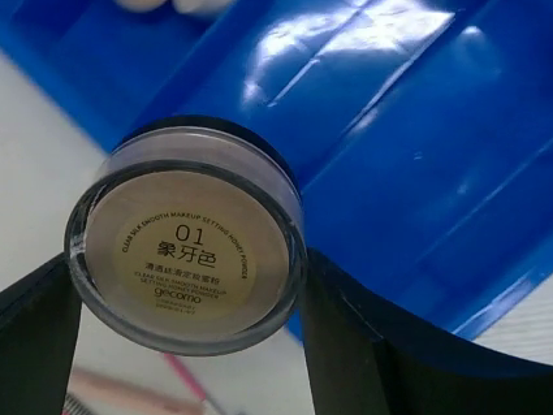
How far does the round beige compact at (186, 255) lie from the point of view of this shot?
Close to 129 mm.
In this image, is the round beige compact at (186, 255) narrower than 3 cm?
nope
